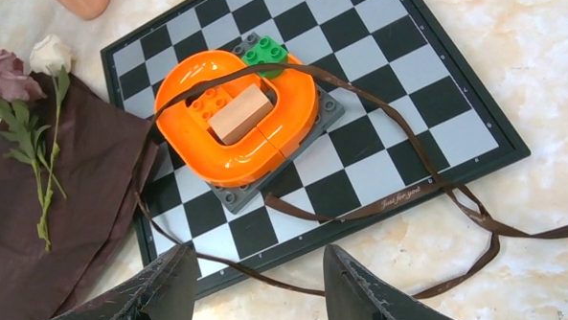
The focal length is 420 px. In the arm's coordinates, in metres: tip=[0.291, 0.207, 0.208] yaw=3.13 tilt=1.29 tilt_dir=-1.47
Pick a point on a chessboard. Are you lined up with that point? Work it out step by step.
Chessboard: at (344, 13)
Going straight down, the gripper lands at: (345, 316)
Offset right in the picture ≈ 0.024 m
Offset up in the picture ≈ 0.263 m
Picture right, in the arm's axes = (cos(yaw), sin(yaw)) = (cos(3.13), sin(3.13)) = (-1.000, 0.012)
Picture up, in the arm's axes = (-sin(yaw), cos(yaw)) = (-0.012, -1.000)
Move = offset right · picture right + offset up · picture up = 0.024 · (-1.000, 0.012) + 0.263 · (-0.012, -1.000) = (-0.027, -0.263) m
Target = tip + move = (0.291, 0.207) + (-0.027, -0.263) = (0.264, -0.056) m
Length of the move = √((-0.027)² + (-0.263)²) = 0.264 m
Lined up (within 0.02 m)? 0.264 ≥ 0.02, so no
